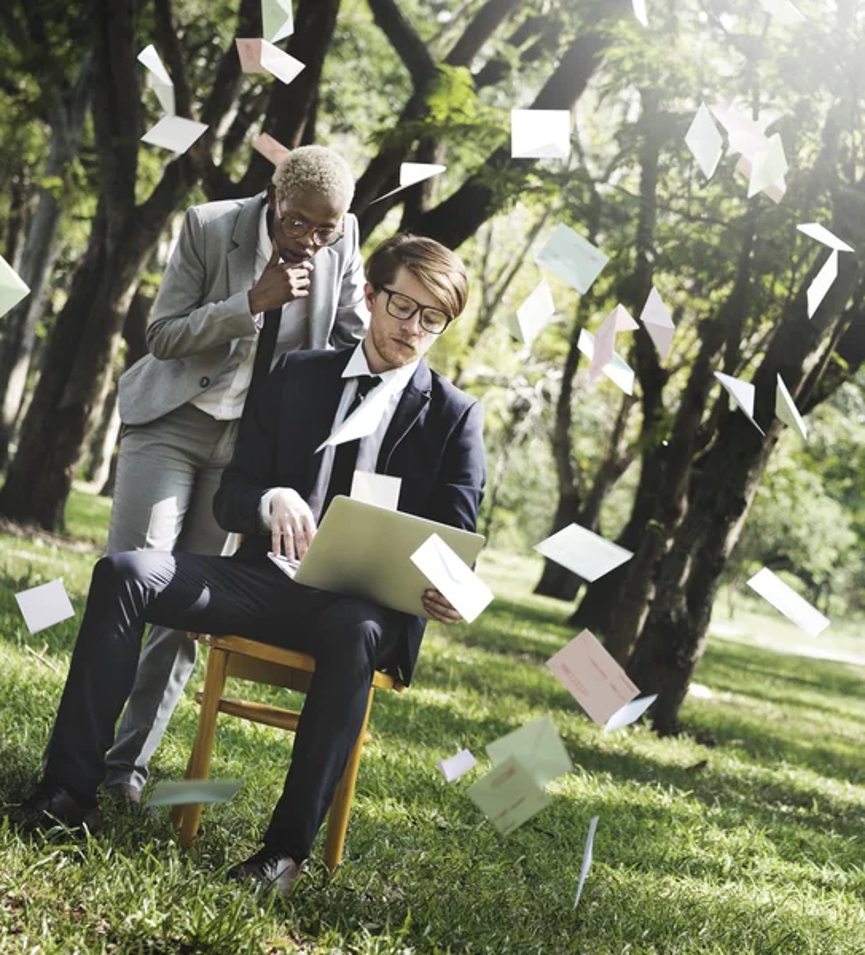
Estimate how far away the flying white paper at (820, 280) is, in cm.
609.6
